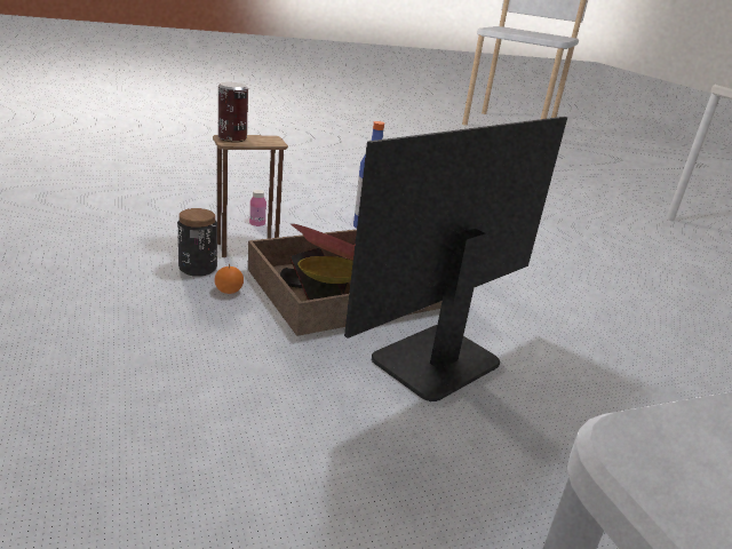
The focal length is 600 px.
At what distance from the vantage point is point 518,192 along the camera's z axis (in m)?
1.12

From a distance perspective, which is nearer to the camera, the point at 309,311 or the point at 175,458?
the point at 175,458

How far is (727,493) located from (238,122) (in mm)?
1240

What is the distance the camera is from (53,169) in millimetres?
1865

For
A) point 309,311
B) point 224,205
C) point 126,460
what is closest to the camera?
point 126,460

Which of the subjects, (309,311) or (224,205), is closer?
(309,311)

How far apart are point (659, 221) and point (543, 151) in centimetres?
118.8

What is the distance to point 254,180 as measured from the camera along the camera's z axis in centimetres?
199.3

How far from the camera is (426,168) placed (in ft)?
2.98

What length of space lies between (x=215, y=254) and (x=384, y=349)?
0.47 metres

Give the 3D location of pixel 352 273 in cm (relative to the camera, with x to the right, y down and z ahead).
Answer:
(-2.0, -0.1, 90.2)

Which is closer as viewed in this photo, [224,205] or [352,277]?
[352,277]

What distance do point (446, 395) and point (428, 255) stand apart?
262 millimetres

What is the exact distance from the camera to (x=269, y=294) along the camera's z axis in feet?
4.32

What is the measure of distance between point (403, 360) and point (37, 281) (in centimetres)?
78.7

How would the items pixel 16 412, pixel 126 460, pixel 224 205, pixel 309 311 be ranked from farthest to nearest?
pixel 224 205
pixel 309 311
pixel 16 412
pixel 126 460

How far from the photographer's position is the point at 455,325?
111.3cm

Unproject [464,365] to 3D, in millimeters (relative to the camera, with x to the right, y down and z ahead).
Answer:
(190, 175, 1163)

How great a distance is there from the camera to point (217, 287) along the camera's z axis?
4.266ft

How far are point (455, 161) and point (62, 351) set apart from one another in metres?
0.76

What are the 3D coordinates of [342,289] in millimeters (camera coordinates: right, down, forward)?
(-53, 35, 1372)

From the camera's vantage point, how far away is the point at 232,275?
1.29 meters

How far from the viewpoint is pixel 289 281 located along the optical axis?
1.38 metres
